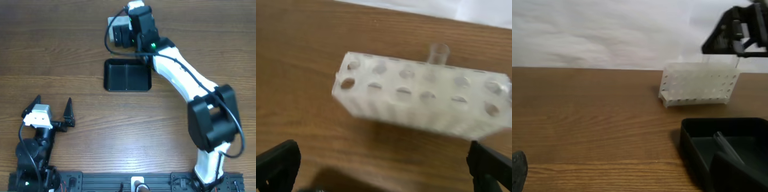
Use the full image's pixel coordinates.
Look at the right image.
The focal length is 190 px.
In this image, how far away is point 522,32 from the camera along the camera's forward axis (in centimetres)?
51.7

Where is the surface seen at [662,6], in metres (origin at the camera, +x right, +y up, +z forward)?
(0.063, 0.265, 0.560)

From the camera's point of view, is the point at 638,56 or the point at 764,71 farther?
the point at 764,71

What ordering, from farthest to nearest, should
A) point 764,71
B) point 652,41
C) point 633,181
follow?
point 764,71 → point 652,41 → point 633,181

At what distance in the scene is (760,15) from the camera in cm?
27.9

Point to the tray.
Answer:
(694, 145)

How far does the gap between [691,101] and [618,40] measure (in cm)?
28.8

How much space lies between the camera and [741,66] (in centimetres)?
72.7

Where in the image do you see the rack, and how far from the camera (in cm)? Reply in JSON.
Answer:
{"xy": [699, 84], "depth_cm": 46.1}

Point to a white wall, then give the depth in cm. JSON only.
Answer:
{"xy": [564, 23], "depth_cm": 52.9}

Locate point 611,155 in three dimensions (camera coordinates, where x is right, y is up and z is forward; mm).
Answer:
(-49, -101, 320)

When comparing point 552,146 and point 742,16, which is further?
point 552,146

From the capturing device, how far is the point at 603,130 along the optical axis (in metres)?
0.37

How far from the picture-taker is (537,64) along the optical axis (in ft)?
1.89

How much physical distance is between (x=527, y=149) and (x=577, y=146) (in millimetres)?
84

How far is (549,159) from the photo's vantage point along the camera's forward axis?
290 millimetres

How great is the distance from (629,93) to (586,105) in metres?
0.13

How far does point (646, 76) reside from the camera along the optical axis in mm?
608

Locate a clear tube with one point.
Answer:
(724, 145)

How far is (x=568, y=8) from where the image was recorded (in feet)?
1.67

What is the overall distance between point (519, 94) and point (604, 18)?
0.32 m
